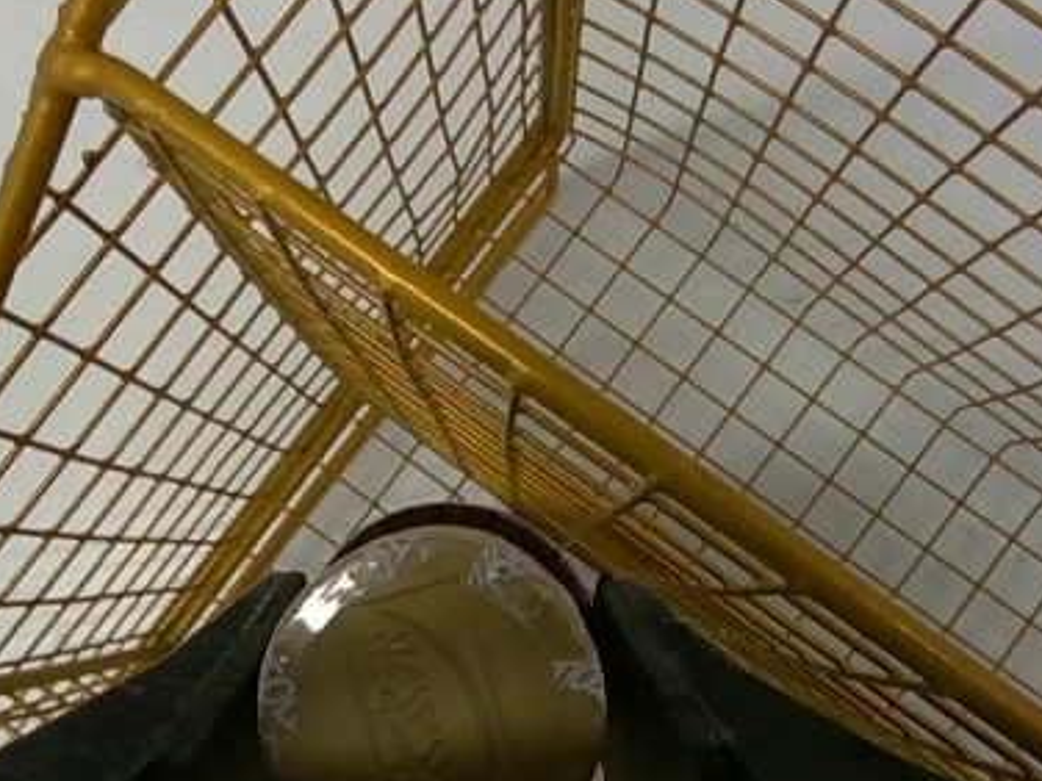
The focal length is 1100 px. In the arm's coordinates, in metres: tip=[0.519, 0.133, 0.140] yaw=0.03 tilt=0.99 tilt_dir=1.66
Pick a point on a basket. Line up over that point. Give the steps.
Basket: pixel (799, 195)
Where the gripper would land: (447, 599)
Gap right in the picture ≈ 0.079 m
Gap up in the picture ≈ 0.105 m
Picture right, in the arm's axes = (cos(yaw), sin(yaw)) = (cos(0.03), sin(0.03)) = (1.000, 0.030)
Picture up, in the arm's axes = (-sin(yaw), cos(yaw)) = (-0.030, 1.000)
Move = gap right × picture right + gap up × picture up = 0.079 × (1.000, 0.030) + 0.105 × (-0.030, 1.000) = (0.076, 0.107) m
New position = tip + move = (0.519, 0.133) + (0.076, 0.107) = (0.595, 0.240) m
Length of the move = √(0.076² + 0.107²) = 0.131 m
Lined up already (within 0.02 m)? 0.131 ≥ 0.02, so no
